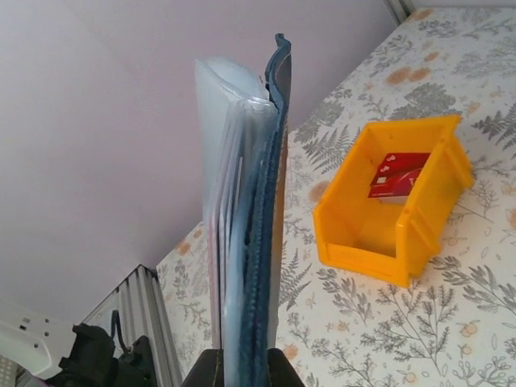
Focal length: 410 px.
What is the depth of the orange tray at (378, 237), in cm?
44.6
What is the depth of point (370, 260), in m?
0.43
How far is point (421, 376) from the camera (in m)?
0.37
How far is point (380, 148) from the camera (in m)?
0.51
